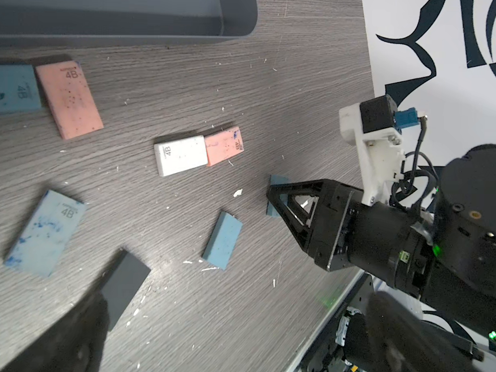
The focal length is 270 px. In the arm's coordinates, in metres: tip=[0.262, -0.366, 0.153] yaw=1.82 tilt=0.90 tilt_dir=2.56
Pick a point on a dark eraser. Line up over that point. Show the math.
Dark eraser: pixel (126, 278)
Where the gripper would land: (104, 244)
Offset right in the picture ≈ 0.014 m
Offset up in the picture ≈ -0.024 m
Picture right, in the arm's axes = (cos(yaw), sin(yaw)) = (cos(1.82), sin(1.82)) = (-0.247, 0.969)
Picture up, in the arm's axes = (-sin(yaw), cos(yaw)) = (-0.969, -0.247)
Move = offset right × picture right + offset up × picture up = 0.014 × (-0.247, 0.969) + (-0.024) × (-0.969, -0.247) = (0.020, 0.019) m
Target = tip + move = (0.262, -0.366) + (0.020, 0.019) = (0.282, -0.347) m
Distance to move = √(0.020² + 0.019²) = 0.028 m
Lined up to begin with (within 0.02 m)? 0.028 ≥ 0.02, so no
